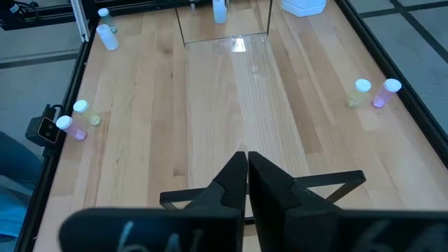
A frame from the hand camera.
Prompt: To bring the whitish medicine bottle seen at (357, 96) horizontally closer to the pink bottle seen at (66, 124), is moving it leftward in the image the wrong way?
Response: no

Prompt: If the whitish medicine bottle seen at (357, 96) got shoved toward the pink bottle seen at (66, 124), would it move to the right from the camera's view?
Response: no

